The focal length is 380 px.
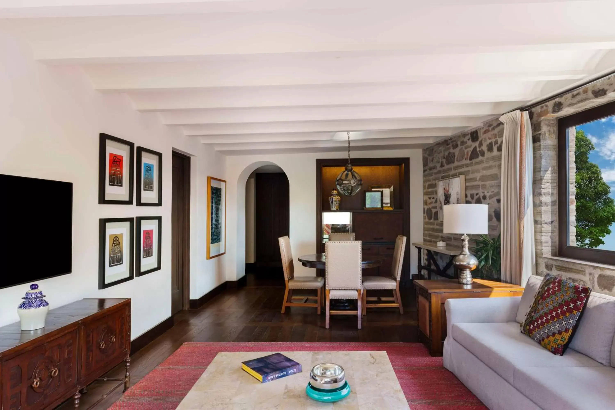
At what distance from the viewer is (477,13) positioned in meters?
2.33

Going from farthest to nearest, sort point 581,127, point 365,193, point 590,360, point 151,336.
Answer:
point 365,193
point 151,336
point 581,127
point 590,360

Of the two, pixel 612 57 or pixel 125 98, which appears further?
pixel 125 98

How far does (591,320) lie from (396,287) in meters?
2.65

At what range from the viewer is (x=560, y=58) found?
2889 millimetres

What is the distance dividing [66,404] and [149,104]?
260cm

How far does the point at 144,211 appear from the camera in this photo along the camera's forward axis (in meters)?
3.88

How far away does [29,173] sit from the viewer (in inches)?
94.5

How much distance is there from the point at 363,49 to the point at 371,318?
3.36 metres

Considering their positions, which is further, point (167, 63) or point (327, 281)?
point (327, 281)

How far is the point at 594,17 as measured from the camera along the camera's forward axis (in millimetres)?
2305

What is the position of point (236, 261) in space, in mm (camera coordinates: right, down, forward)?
(-1278, 1009, 6824)

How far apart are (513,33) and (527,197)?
5.71 feet

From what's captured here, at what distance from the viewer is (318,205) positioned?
6.89m

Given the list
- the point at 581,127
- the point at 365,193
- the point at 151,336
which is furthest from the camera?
the point at 365,193

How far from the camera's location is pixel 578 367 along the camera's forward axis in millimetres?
2125

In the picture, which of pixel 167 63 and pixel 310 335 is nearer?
pixel 167 63

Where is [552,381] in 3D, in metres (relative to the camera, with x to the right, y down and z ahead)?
(1.25, 0.90, 1.94)

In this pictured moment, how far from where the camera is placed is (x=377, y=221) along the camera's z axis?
688 centimetres

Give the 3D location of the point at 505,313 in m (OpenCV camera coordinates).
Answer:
(1.59, 0.87, 3.05)

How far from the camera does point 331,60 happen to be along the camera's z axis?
9.77 feet

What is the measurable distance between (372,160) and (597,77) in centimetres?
405

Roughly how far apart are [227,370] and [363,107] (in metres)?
3.04
